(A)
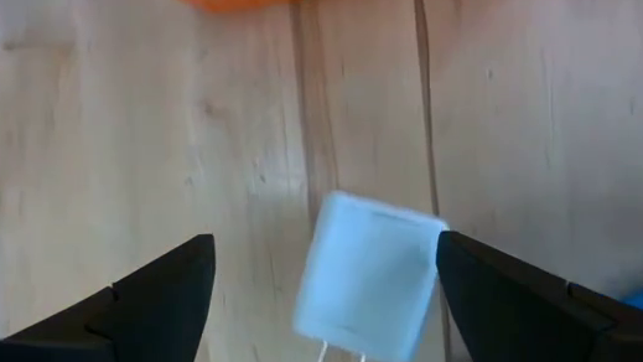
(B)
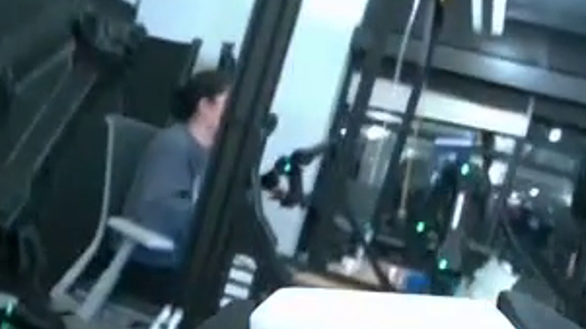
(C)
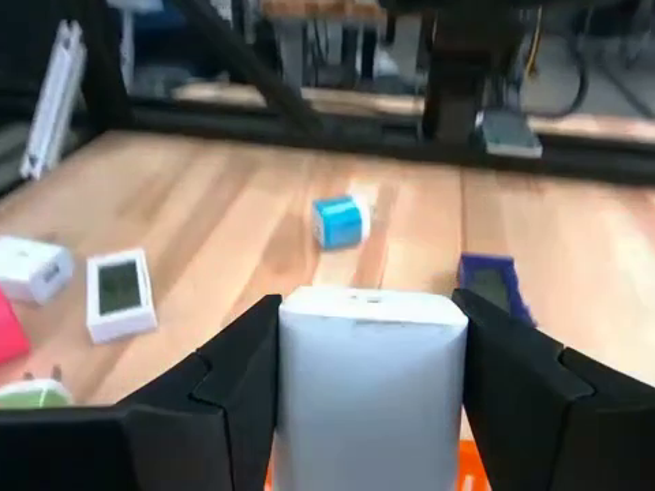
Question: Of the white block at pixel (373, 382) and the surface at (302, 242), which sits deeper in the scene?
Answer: The surface at (302, 242)

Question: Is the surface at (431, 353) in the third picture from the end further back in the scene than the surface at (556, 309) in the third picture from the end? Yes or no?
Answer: Yes

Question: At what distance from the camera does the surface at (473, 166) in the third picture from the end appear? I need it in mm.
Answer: 150mm

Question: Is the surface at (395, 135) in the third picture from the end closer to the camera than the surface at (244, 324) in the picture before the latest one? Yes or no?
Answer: No

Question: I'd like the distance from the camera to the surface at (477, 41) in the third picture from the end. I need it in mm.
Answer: 144mm

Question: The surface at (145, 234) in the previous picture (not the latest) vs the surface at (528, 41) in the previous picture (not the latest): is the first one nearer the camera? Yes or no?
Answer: Yes

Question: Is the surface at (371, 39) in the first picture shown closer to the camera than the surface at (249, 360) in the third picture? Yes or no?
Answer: No

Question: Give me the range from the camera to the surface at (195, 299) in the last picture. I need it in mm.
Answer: 279mm

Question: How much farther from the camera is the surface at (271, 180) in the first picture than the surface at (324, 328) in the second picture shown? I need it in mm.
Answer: 70mm

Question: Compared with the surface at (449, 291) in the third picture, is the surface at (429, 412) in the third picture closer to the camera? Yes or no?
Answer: Yes

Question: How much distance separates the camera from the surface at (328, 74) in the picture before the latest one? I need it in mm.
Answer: 3775mm

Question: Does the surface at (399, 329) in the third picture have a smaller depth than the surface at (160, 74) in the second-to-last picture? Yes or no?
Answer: Yes

